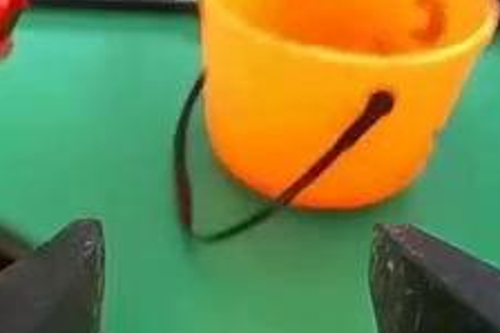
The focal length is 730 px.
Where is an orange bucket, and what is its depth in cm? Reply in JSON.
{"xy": [347, 14], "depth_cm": 53.2}
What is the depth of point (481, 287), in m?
0.080
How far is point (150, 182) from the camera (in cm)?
50.1
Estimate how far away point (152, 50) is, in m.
0.631
